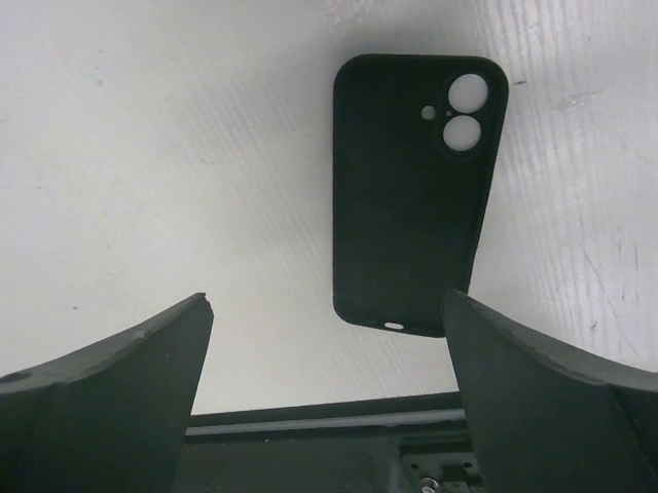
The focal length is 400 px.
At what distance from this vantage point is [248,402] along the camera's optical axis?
0.330 metres

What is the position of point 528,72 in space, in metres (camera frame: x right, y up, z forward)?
(0.083, 0.075, 0.167)

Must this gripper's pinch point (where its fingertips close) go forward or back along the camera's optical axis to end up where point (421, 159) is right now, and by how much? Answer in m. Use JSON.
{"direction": "forward", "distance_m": 0.042}

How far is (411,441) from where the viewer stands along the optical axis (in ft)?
1.012

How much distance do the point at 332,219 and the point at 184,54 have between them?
0.366 feet

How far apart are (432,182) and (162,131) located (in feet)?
0.488

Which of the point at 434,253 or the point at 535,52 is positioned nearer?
the point at 535,52

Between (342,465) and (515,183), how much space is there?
0.886 feet

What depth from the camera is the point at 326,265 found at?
0.793 feet

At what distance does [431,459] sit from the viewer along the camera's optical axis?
310mm

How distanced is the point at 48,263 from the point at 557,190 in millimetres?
342

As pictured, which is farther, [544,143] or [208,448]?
[208,448]

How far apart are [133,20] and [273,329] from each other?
19.6cm

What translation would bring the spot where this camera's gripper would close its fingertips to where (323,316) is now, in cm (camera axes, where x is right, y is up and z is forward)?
(-0.3, -2.5, 11.4)

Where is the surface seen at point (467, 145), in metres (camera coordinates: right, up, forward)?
(0.064, 0.050, 0.186)

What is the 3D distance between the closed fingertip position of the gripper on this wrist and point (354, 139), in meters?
0.085

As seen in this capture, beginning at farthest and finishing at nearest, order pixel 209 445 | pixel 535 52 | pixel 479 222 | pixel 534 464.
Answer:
pixel 209 445
pixel 479 222
pixel 535 52
pixel 534 464

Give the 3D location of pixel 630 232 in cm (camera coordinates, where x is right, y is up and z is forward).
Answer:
(14.4, 0.9, 19.0)

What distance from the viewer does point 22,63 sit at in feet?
0.724

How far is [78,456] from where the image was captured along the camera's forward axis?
7.1cm

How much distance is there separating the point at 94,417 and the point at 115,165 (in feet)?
0.668

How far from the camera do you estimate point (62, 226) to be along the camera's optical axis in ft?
0.913

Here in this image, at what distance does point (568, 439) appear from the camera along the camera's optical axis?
71 mm

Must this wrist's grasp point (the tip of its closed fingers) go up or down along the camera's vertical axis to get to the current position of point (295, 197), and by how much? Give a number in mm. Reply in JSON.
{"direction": "up", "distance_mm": 48}

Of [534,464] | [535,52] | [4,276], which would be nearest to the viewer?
[534,464]

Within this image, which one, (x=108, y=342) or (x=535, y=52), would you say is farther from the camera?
(x=535, y=52)

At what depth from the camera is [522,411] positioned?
0.088 meters
